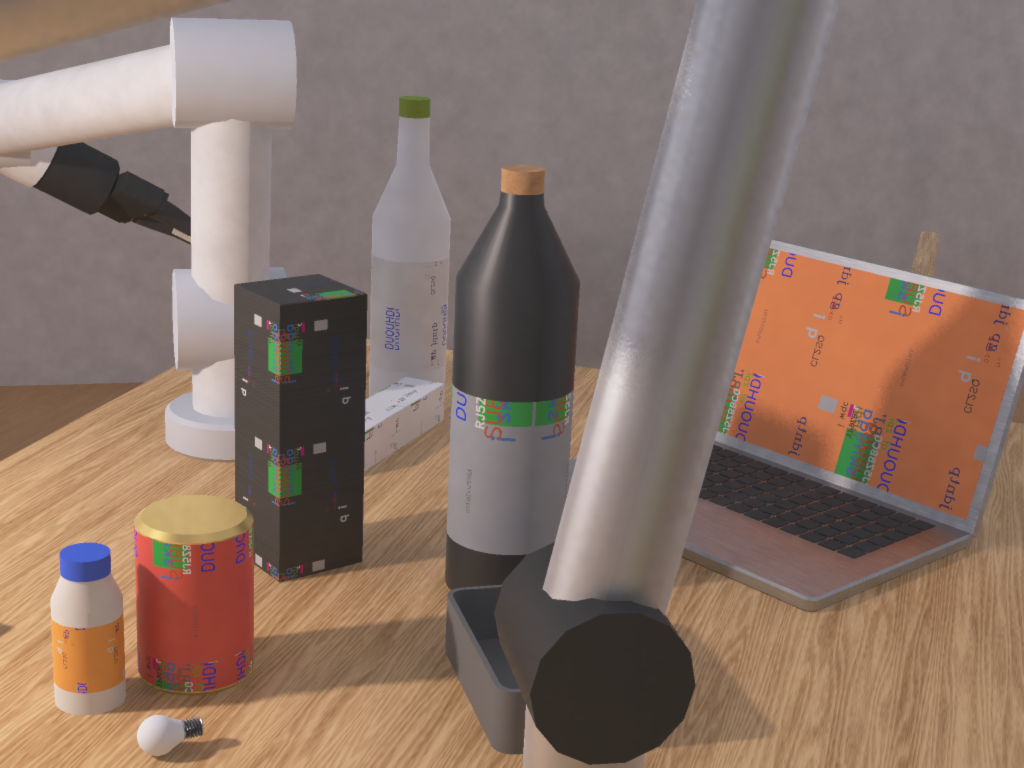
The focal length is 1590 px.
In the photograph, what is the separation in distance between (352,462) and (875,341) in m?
0.484

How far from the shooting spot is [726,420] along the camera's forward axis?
1475mm

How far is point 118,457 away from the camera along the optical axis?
1.402m

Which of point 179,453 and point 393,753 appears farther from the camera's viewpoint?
point 179,453

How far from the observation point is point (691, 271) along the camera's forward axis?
69.7 cm

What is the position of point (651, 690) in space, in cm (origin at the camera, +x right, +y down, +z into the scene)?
(6.5, 14.3, 74.0)

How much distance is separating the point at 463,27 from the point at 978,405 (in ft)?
9.305

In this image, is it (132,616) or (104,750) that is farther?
(132,616)

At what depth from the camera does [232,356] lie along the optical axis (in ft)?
4.571

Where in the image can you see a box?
(301, 421)

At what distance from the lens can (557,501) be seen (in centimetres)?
114.4

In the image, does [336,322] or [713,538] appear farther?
[713,538]

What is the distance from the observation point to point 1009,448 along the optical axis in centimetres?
153.7

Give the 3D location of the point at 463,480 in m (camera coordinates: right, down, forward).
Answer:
(-0.035, 0.069, 1.135)

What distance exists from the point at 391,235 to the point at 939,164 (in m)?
3.161

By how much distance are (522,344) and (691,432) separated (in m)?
0.381

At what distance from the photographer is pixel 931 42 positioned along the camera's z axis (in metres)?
4.247

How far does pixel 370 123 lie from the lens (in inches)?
155.82
